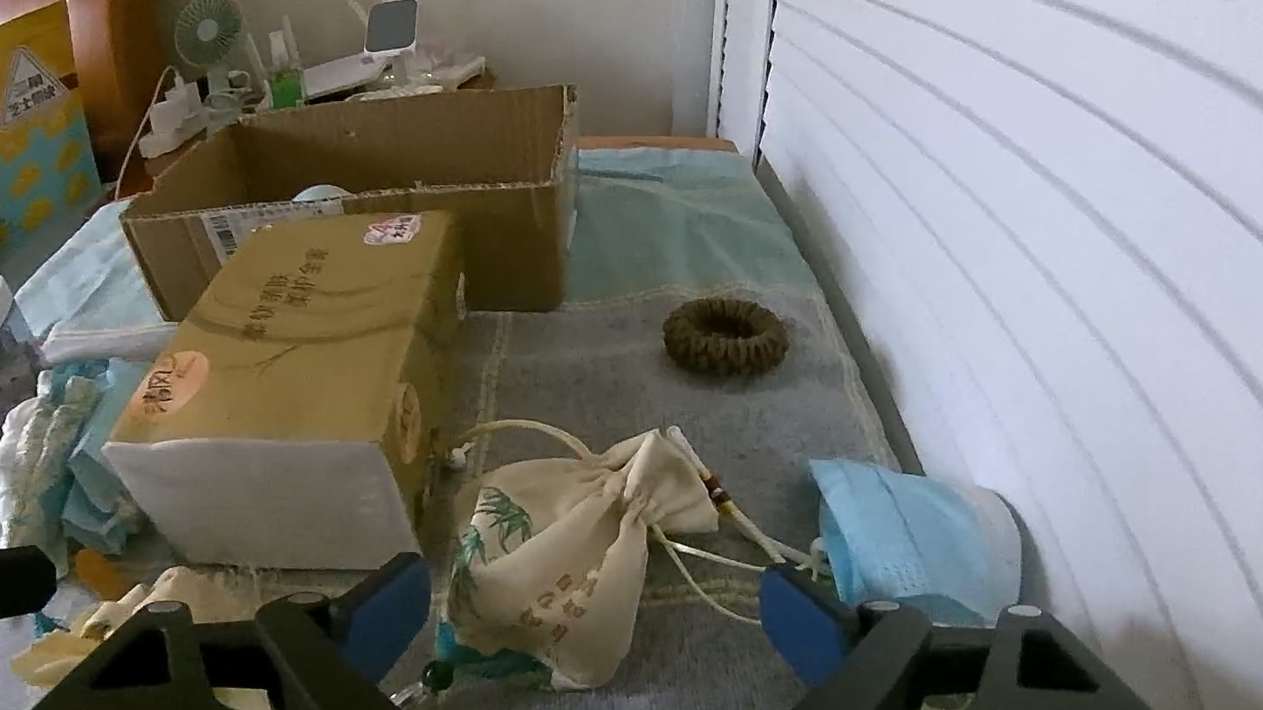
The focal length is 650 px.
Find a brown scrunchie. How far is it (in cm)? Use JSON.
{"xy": [712, 337], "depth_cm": 24.0}
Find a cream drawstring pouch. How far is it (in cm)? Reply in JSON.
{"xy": [552, 542], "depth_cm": 15.9}
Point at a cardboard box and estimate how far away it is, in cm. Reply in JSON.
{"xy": [276, 439], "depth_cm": 15.3}
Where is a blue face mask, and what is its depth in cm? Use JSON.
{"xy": [930, 545], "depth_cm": 14.8}
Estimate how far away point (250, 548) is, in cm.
18.1
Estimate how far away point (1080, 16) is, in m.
0.11
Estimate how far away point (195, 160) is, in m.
0.30
